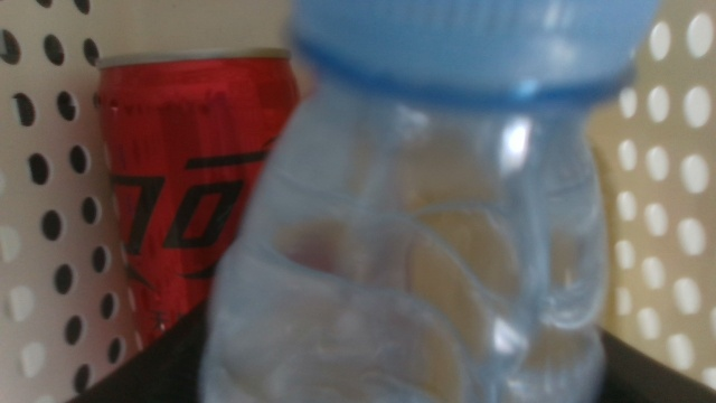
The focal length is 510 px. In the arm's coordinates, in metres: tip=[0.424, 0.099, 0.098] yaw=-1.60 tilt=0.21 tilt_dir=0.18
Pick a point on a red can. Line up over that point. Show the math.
Red can: pixel (191, 213)
Spot straight below the gripper: (374, 333)
Error right in the image ≈ -0.061 m
Error up in the image ≈ 0.021 m
Image right, in the arm's axes = (cos(yaw), sin(yaw)) = (cos(-1.60), sin(-1.60)) = (-0.029, -1.000)
Image up, in the arm's axes = (-sin(yaw), cos(yaw)) = (1.000, -0.029)
Move = error right · image right + error up · image up = -0.061 · (-0.029, -1.000) + 0.021 · (1.000, -0.029) = (0.023, 0.060) m
Target = tip + move = (0.424, 0.099) + (0.023, 0.060) = (0.447, 0.159) m
Distance to move = √(0.023² + 0.060²) = 0.064 m
Lined up already (within 0.02 m)? 0.064 ≥ 0.02, so no
